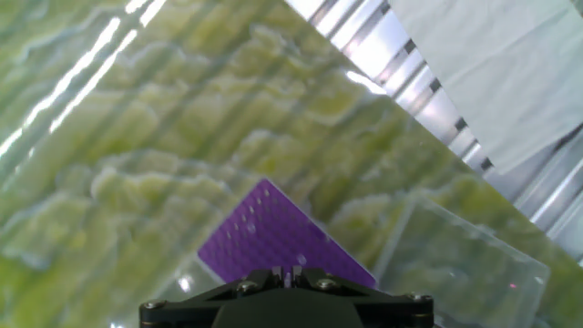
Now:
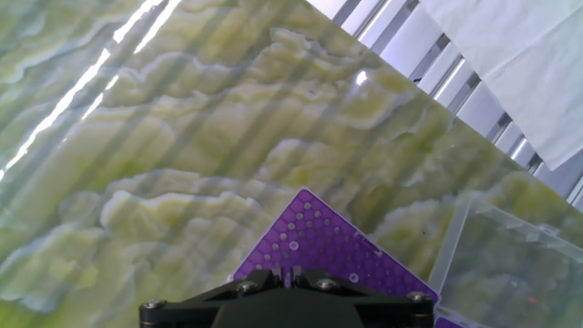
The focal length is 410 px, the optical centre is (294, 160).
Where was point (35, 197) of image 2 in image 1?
[34, 166]
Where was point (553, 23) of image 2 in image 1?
[518, 35]
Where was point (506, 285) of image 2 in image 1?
[446, 275]
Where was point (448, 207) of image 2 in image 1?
[399, 201]
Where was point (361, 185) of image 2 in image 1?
[322, 176]
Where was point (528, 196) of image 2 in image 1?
[475, 196]
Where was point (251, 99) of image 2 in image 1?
[229, 91]
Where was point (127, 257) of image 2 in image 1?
[112, 224]
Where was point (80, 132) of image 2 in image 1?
[75, 112]
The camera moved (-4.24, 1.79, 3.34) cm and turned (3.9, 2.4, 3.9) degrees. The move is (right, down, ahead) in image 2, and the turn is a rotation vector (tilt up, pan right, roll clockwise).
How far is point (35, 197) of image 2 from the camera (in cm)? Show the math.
Match in image 1: (34, 166)
Lens distortion: small
Corrected for the turn = (34, 166) rotated by (-3.9, -2.4, -3.9) degrees = (10, 213)
Disparity in x = 10 - 35 = -25 px
Pixels from centre = 10 - 294 = -284 px
Depth = (focal length · move right - pixels from centre · move ahead) / disparity = (410 · (-4.24) - (-284) · 3.34) / (-25) = (-1738.4 - (-948.56)) / (-25) = -789.84 / (-25) = 31.6 cm
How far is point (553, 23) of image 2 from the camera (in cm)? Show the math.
Match in image 1: (518, 35)
Lens distortion: small
Corrected for the turn = (518, 35) rotated by (-3.9, -2.4, -3.9) degrees = (485, 54)
Disparity in x = 485 - 553 = -68 px
Pixels from centre = 485 - 294 = 191 px
Depth = (focal length · move right - pixels from centre · move ahead) / disparity = (410 · (-4.24) - 191 · 3.34) / (-68) = (-1738.4 - 637.94) / (-68) = -2376.34 / (-68) = 34.9 cm
